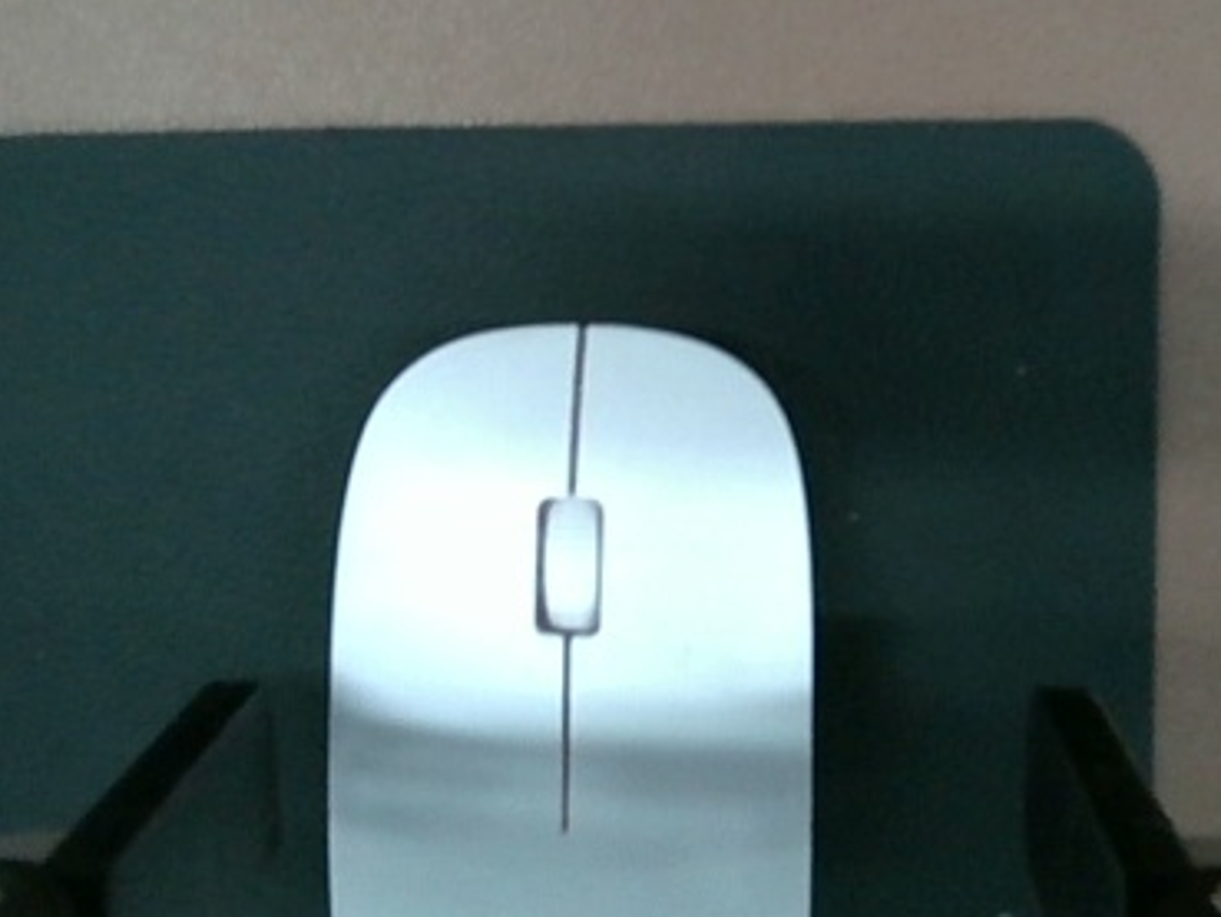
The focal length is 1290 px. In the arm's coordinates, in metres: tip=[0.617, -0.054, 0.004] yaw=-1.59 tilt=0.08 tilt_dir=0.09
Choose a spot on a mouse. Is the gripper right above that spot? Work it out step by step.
Mouse: at (570, 574)
Going straight down, the gripper lands at: (651, 760)
Offset right in the image ≈ -0.008 m
Offset up in the image ≈ 0.027 m
Image right, in the arm's axes = (cos(yaw), sin(yaw)) = (cos(-1.59), sin(-1.59)) = (-0.019, -1.000)
Image up, in the arm's axes = (-sin(yaw), cos(yaw)) = (1.000, -0.019)
Move = offset right * image right + offset up * image up = -0.008 * (-0.019, -1.000) + 0.027 * (1.000, -0.019) = (0.027, 0.007) m
New position = tip + move = (0.617, -0.054) + (0.027, 0.007) = (0.644, -0.047) m
Distance to move = sqrt(0.027^2 + 0.007^2) = 0.028 m
Lined up (within 0.02 m)? 0.028 >= 0.02, so no
